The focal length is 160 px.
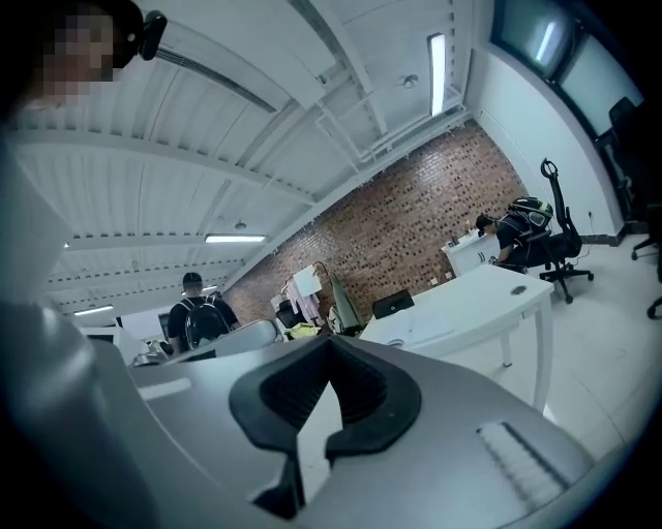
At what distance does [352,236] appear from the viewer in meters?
2.828

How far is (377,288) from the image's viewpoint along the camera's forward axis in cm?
267.8

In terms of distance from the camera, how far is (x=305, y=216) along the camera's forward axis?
327.3cm

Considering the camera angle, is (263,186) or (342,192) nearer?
(263,186)

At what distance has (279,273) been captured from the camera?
3.812m

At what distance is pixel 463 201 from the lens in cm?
188.1

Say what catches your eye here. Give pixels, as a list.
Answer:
- table (476, 294)

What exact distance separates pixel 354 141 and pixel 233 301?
6.171 m

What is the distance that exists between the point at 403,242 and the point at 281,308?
246.1 centimetres

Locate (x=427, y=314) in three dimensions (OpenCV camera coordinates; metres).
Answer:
(0.434, 0.248, 0.605)

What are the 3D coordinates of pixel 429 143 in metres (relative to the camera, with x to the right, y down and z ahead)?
(1.677, -1.953, 1.998)

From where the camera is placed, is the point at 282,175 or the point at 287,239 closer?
the point at 282,175

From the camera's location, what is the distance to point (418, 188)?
2.203 metres

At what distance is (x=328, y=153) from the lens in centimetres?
219.5

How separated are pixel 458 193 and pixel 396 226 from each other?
1.140 metres

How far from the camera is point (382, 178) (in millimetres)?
2467

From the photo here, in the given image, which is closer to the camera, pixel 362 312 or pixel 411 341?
pixel 411 341

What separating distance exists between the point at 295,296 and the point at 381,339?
249.7 cm
